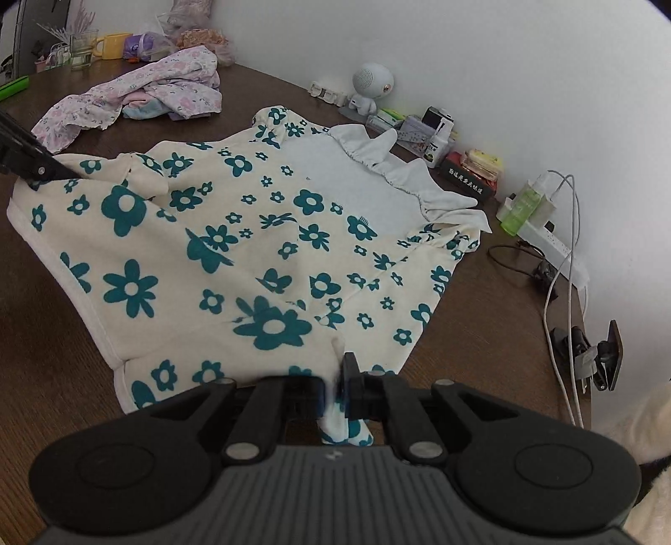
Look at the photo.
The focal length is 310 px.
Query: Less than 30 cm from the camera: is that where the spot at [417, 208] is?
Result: no
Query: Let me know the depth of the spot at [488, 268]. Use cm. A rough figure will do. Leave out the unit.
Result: 36
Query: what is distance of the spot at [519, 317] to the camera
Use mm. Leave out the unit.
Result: 313
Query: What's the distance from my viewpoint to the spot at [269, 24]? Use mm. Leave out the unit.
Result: 605
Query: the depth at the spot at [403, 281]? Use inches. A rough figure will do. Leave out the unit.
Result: 11
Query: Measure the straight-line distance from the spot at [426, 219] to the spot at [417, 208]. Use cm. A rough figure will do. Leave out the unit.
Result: 2
